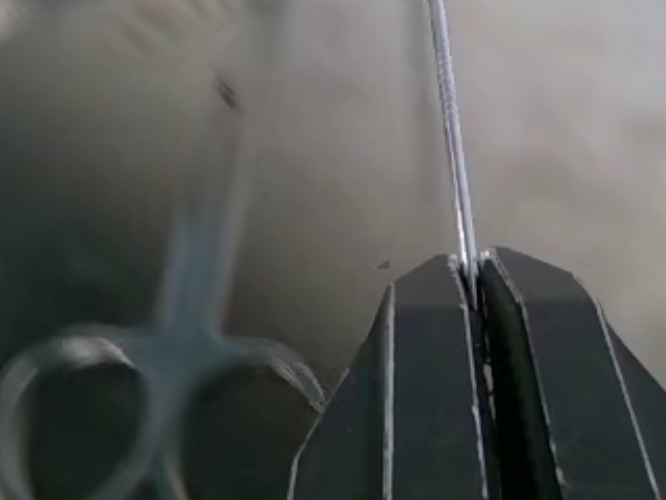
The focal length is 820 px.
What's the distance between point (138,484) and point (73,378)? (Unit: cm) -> 1.8 cm or so.
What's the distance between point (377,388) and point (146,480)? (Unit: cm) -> 5.3 cm or so.
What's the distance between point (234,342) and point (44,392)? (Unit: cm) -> 2.7 cm or so.
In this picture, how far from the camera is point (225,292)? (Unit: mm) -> Looks like 123 mm.
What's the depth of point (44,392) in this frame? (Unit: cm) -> Looks like 11.6 cm.
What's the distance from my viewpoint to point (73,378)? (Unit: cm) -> It's about 11.7 cm away.
